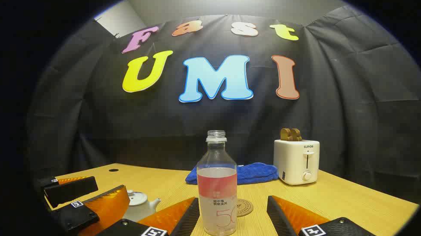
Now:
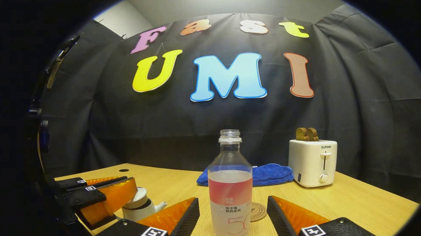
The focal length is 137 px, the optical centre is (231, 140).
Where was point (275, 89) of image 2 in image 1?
[261, 91]
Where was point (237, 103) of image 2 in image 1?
[224, 104]
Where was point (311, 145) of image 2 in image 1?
[295, 145]
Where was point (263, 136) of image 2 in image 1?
[248, 136]
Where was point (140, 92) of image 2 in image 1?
[129, 92]
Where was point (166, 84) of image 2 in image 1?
[156, 85]
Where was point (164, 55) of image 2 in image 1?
[154, 55]
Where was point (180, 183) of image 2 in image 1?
[169, 182]
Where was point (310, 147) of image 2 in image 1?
[293, 147]
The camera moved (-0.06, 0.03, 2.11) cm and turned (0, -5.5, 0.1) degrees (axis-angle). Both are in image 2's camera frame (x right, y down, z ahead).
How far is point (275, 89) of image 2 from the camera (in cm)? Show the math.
Same point in image 1: (261, 91)
Lens distortion: too large to triangulate
Depth ≈ 56.9 cm
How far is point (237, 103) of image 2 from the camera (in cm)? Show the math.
Same point in image 1: (224, 104)
Lens distortion: too large to triangulate
Depth ≈ 57.8 cm
